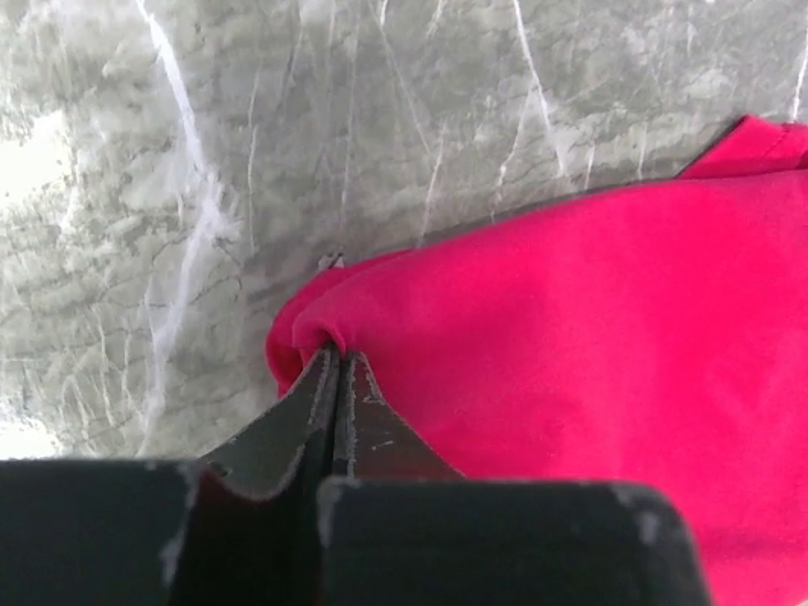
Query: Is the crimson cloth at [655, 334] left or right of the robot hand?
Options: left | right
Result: right
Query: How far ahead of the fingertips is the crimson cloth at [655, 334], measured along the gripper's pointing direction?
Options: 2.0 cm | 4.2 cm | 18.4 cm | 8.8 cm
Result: 4.2 cm
